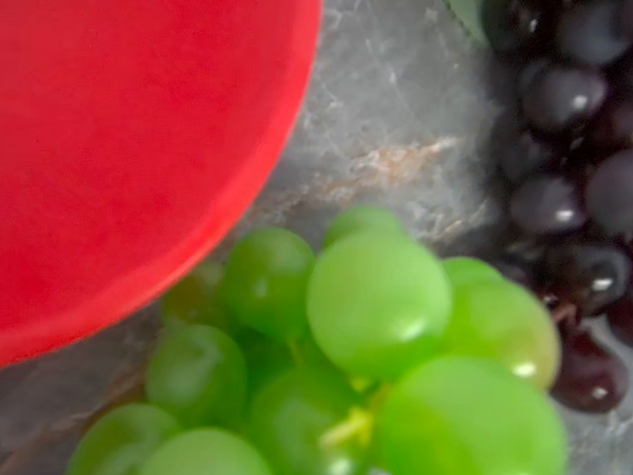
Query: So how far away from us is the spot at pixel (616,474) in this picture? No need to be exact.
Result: 170 millimetres
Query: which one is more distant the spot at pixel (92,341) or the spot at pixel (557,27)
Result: the spot at pixel (557,27)
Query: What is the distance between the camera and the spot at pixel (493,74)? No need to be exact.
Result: 151 millimetres
